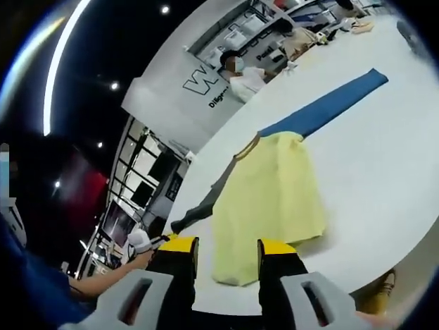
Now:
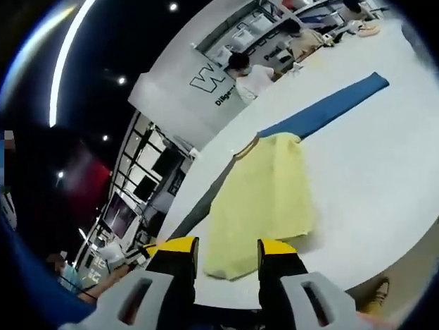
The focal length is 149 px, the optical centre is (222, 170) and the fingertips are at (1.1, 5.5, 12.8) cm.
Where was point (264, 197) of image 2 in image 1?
[269, 198]
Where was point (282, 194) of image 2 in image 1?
[289, 195]
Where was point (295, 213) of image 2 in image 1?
[304, 215]
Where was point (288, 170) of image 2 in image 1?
[292, 170]
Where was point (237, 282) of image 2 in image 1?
[248, 288]
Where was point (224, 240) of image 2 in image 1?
[229, 244]
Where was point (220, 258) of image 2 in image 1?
[228, 263]
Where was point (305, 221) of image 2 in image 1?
[313, 222]
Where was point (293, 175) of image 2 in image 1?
[298, 174]
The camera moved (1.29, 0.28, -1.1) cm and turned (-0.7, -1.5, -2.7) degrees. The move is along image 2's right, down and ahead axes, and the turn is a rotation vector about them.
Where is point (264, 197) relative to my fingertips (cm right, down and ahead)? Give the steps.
Match in image 1: (269, 198)
Lens distortion: small
Without the rotation = (269, 198) rotated by (0.7, 1.5, 2.7) degrees = (272, 199)
Disparity in x = 272 - 264 = 8 px, too small to triangulate
Depth ≈ 28.8 cm
Right of the camera ≈ 8.4 cm
Down from the camera ≈ 5.4 cm
Offset = (right, down, depth) - fingertips = (8.4, 5.4, 28.8) - (1.1, 5.5, 12.8) = (7.3, -0.1, 16.0) cm
Would closing now pinch that exact spot? no
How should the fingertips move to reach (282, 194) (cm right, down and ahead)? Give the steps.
Match in image 1: (289, 195)
Lens distortion: too large to triangulate
Depth ≈ 23.8 cm
Right of the camera ≈ 10.2 cm
Down from the camera ≈ 4.3 cm
Offset = (right, down, depth) - fingertips = (10.2, 4.3, 23.8) - (1.1, 5.5, 12.8) = (9.1, -1.2, 11.0) cm
Would closing now pinch that exact spot? no
